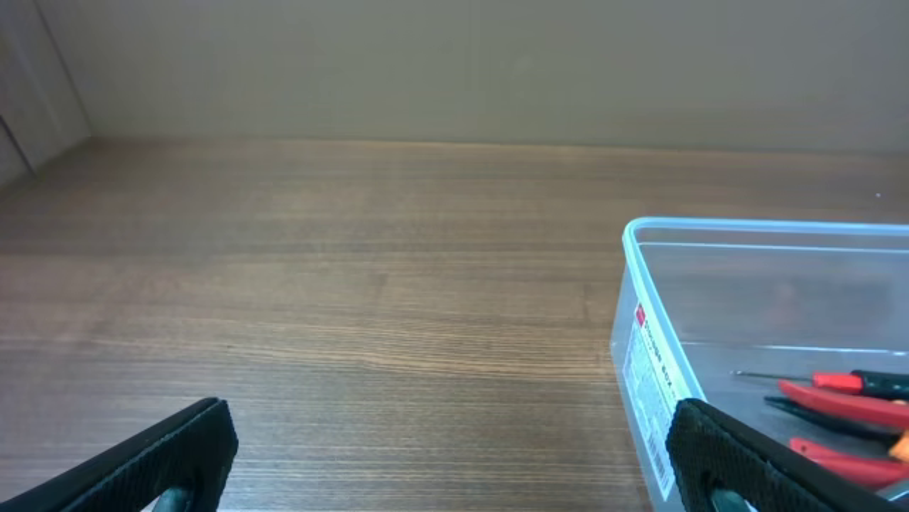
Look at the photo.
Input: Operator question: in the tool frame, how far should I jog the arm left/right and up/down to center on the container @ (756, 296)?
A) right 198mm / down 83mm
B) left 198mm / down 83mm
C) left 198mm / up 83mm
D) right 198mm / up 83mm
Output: A
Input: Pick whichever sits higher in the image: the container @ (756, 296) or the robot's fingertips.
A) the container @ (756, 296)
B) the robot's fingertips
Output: A
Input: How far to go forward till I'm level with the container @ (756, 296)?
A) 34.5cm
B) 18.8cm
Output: B
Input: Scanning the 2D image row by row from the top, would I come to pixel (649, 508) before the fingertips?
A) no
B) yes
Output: A
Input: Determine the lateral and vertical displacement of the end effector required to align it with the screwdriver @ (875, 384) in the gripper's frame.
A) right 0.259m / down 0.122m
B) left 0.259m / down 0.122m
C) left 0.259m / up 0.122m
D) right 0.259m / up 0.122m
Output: A
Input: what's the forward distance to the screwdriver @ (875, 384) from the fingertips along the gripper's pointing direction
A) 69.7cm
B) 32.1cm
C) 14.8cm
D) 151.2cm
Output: C
